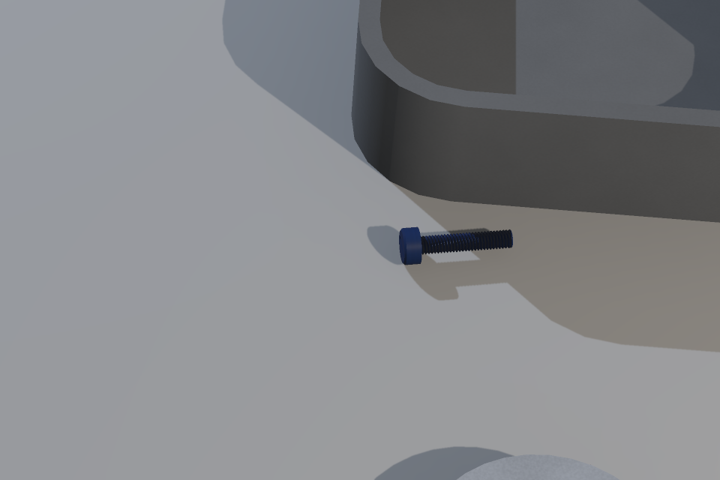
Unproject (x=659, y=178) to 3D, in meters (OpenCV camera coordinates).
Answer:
(0.093, -0.019, 0.534)

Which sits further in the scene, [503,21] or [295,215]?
[503,21]

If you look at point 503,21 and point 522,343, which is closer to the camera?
point 522,343

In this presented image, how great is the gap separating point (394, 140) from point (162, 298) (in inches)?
3.44

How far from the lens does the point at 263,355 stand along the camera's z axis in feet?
1.664

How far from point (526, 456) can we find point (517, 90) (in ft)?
0.506

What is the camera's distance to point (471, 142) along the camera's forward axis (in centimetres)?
52.7

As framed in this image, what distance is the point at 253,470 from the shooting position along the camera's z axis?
0.482 m

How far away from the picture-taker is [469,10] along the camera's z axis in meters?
0.600

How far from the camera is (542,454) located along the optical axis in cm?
46.8

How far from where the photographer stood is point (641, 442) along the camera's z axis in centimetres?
49.5

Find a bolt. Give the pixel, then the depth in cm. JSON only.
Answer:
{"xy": [448, 243], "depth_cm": 52.8}

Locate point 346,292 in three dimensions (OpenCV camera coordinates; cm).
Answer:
(-0.4, 1.6, 52.4)

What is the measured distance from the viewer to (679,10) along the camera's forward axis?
60.6cm

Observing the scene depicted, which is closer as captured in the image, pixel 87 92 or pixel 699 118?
pixel 699 118

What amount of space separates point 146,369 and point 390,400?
0.072 meters

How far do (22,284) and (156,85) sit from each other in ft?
0.299

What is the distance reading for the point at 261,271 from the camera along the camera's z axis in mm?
527
